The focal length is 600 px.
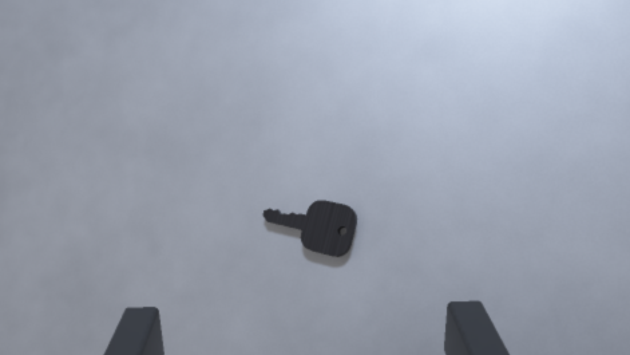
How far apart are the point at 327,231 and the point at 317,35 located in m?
0.100

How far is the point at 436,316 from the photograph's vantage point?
0.245 m

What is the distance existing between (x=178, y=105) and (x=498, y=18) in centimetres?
16.5

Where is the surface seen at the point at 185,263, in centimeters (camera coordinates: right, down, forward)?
(-6.4, 4.2, 29.2)

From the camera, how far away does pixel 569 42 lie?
0.255 meters

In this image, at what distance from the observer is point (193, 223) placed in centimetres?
29.7

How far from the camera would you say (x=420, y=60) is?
0.277 metres

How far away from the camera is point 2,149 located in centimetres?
35.9

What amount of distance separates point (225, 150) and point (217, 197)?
2.4cm

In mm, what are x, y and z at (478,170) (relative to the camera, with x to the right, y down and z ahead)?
(68, -3, 254)

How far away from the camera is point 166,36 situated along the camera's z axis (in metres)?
0.335

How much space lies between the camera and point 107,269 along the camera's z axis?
30.8cm

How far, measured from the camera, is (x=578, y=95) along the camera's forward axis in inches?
9.78

